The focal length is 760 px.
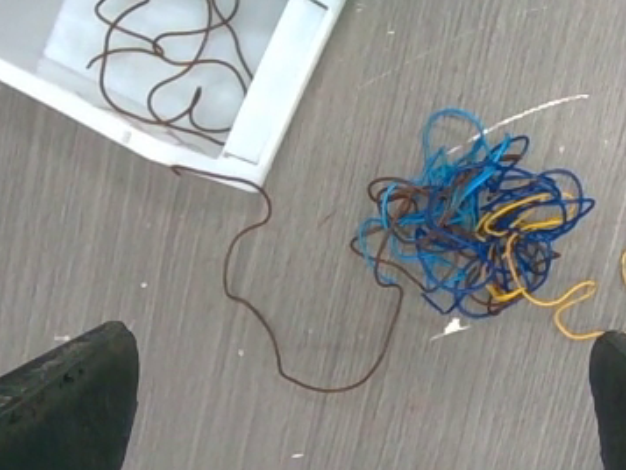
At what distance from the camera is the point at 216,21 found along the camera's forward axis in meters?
0.44

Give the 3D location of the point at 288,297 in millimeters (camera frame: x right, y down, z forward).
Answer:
(-13, 36, 444)

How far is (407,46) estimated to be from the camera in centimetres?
41.7

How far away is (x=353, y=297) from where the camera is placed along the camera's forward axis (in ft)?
1.42

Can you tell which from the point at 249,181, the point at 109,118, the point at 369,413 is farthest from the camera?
the point at 369,413

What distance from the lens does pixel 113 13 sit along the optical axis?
0.46m

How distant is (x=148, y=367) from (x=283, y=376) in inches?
3.41

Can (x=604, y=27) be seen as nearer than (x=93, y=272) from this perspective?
Yes

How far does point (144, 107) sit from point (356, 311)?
0.561ft

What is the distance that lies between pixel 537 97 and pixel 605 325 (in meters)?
0.13

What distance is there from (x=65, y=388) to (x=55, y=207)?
38.9cm

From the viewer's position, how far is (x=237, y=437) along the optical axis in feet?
1.50

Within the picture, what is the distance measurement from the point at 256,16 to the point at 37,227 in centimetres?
19.1

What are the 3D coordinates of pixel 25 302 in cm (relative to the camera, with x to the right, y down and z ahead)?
(-18.1, 4.3, 49.3)

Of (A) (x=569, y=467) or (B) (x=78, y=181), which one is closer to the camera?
(A) (x=569, y=467)

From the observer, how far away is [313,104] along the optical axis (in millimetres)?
433

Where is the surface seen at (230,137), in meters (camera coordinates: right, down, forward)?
(-0.042, -0.051, 0.400)

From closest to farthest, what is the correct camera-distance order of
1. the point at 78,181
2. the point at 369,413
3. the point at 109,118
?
1. the point at 109,118
2. the point at 369,413
3. the point at 78,181

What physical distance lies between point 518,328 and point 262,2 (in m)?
0.23

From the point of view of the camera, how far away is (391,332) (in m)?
0.43

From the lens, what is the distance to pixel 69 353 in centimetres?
12.5

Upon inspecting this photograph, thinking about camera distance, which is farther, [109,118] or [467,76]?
[467,76]

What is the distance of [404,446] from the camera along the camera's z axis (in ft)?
1.41
